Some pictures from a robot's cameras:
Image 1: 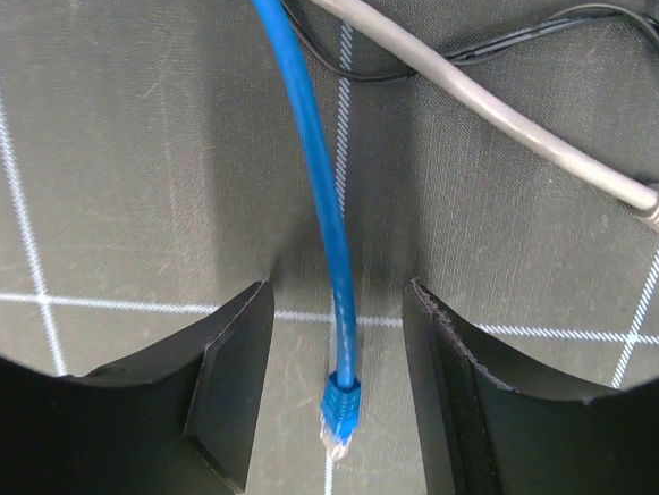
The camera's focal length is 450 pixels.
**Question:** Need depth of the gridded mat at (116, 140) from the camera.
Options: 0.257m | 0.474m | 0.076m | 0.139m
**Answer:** 0.139m

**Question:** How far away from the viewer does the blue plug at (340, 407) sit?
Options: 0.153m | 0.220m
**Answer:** 0.153m

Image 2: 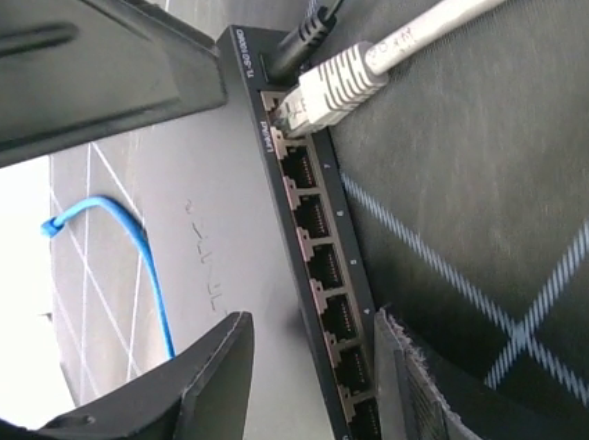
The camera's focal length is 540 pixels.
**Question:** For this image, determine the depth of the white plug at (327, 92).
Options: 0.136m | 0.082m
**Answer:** 0.136m

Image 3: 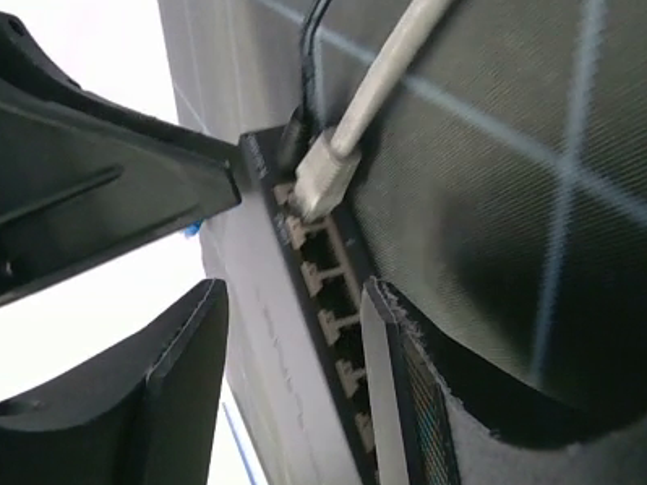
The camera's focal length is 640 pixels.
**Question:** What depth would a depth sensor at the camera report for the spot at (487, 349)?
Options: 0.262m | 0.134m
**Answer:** 0.134m

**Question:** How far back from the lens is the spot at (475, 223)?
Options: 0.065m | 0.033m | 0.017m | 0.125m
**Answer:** 0.125m

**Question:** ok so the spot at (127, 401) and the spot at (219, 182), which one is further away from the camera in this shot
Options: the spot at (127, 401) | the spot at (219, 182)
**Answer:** the spot at (219, 182)

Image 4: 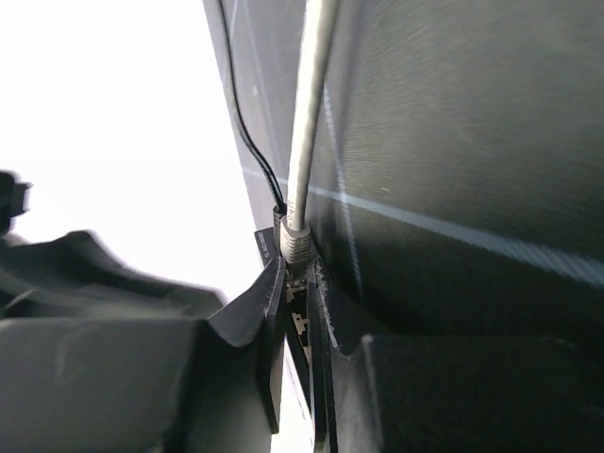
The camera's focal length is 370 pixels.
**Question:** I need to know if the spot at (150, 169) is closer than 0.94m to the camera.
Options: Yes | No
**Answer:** Yes

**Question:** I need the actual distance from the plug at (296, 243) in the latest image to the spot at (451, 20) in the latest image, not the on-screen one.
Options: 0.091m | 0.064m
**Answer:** 0.091m

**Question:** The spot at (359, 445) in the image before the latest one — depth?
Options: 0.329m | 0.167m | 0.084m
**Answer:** 0.167m

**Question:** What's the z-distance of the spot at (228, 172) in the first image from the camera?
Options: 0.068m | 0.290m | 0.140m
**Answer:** 0.140m

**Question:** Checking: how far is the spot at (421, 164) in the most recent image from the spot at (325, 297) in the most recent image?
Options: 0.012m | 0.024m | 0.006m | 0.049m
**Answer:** 0.049m

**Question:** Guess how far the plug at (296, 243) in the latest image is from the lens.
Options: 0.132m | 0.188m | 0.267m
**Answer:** 0.132m

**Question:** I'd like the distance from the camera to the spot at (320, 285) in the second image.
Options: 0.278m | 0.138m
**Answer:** 0.138m

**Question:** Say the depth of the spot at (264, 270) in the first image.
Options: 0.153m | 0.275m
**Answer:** 0.153m

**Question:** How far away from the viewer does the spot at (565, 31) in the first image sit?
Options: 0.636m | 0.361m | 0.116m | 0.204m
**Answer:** 0.116m

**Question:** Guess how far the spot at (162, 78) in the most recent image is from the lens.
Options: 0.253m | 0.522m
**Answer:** 0.522m

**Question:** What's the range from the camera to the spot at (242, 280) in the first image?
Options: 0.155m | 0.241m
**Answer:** 0.155m

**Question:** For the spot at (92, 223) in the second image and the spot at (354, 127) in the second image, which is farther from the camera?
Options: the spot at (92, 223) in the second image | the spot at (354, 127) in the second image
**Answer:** the spot at (92, 223) in the second image

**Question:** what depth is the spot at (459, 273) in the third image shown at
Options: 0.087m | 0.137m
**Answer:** 0.137m

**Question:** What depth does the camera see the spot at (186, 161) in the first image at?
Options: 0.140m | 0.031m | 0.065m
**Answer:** 0.140m

